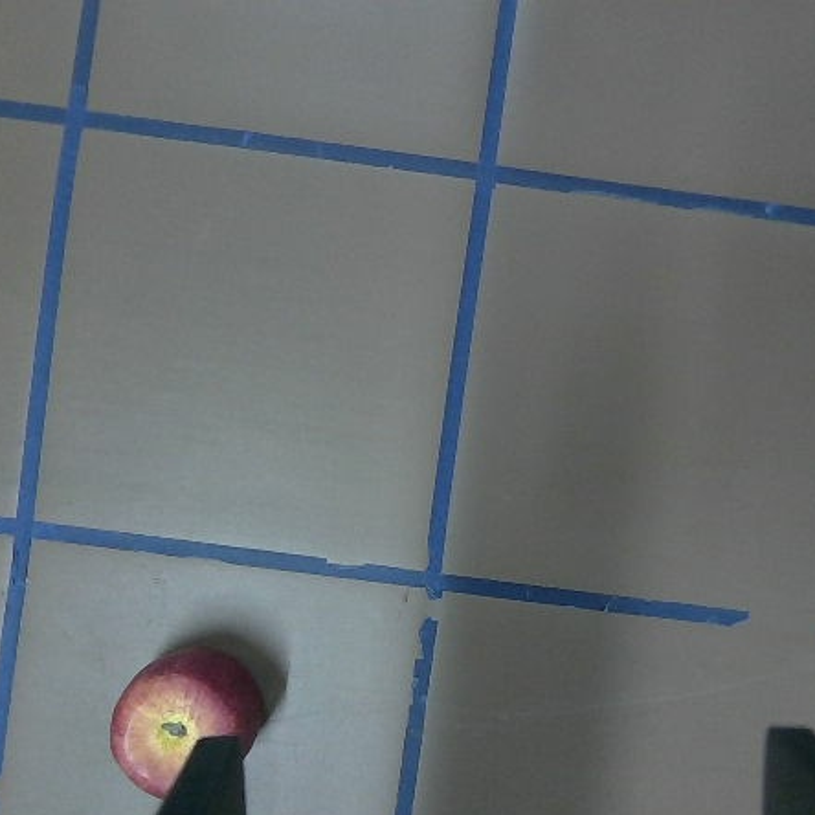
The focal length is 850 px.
Under 10 cm from my fingertips to the red apple located at (184,722)? True or false?
False

